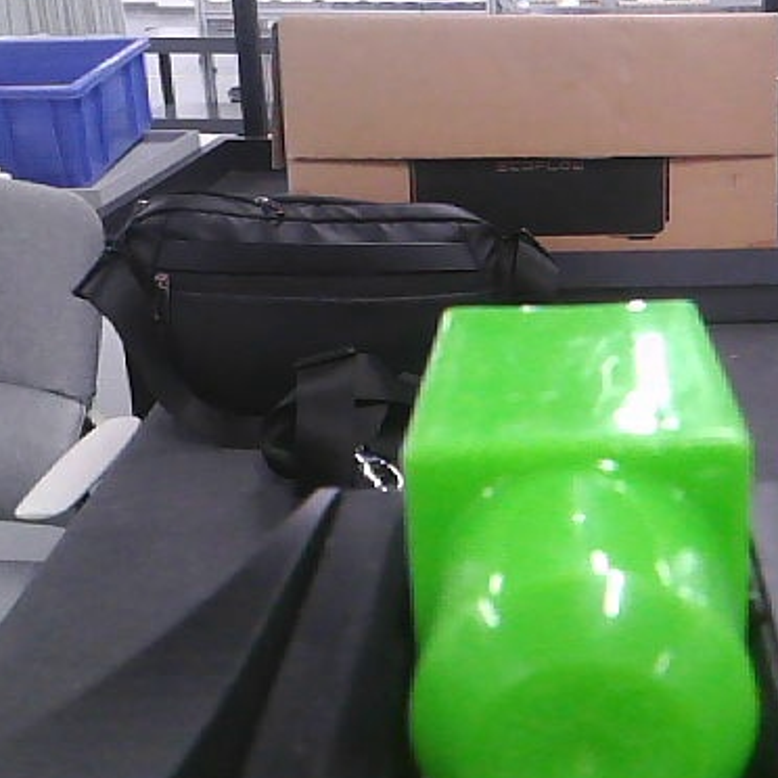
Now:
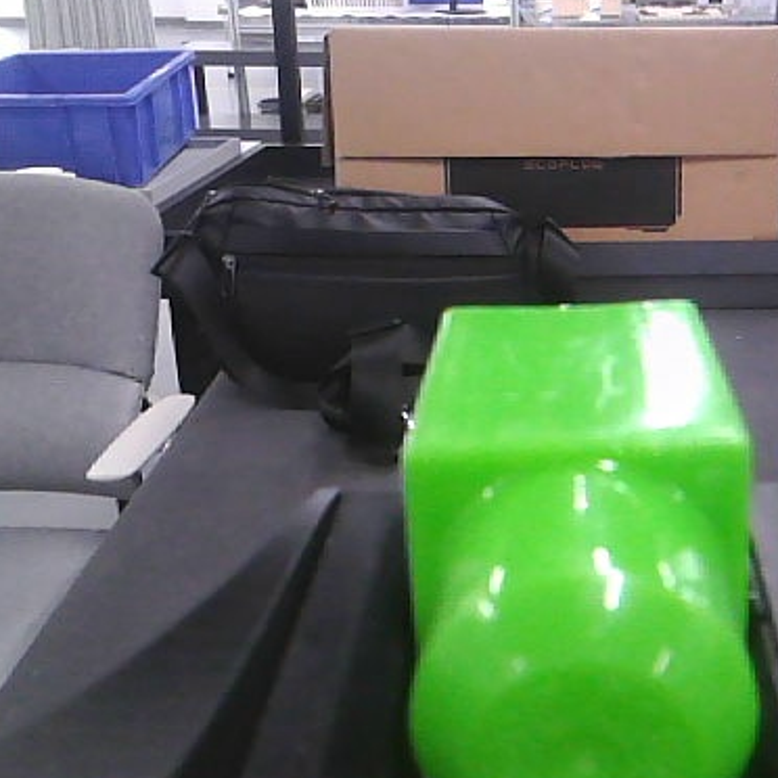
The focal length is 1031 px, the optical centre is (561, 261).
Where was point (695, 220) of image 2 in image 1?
[685, 226]
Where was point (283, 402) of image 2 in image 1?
[225, 438]
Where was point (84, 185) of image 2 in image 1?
[18, 187]
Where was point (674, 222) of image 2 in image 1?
[662, 229]
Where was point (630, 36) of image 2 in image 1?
[612, 23]
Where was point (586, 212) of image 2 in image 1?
[565, 219]
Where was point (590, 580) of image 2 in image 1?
moved
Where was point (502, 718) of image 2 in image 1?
moved
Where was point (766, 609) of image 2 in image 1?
on the gripper
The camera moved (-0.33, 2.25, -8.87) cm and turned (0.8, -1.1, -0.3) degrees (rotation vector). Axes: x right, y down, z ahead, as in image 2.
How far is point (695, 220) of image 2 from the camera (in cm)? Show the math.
Same point in image 1: (685, 226)
Lens distortion: small
Without the rotation = (685, 226) rotated by (-0.8, 1.1, 0.3) degrees = (705, 241)
Parallax in y = 241 − 220 = 21 px
Pixels from centre = 241 − 261 = -20 px
Depth = (focal length × move down − pixels from centre × move ahead) ÷ parallax = (1031 × 2.25 − (-20) × (-8.87)) ÷ 21 = (2319.75 − 177.4) ÷ 21 = 2142.35 ÷ 21 = 102.0 cm
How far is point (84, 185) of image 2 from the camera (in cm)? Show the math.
Same point in image 1: (18, 187)
Lens distortion: small
Without the rotation = (18, 187) rotated by (-0.8, 1.1, 0.3) degrees = (44, 199)
Parallax in x = 44 − 84 = -40 px
Pixels from centre = 44 − 561 = -517 px
Depth = (focal length × move right − pixels from centre × move ahead) ÷ parallax = (1031 × (-0.33) − (-517) × (-8.87)) ÷ (-40) = (-340.23 − 4585.79) ÷ (-40) = -4926.02 ÷ (-40) = 123.2 cm
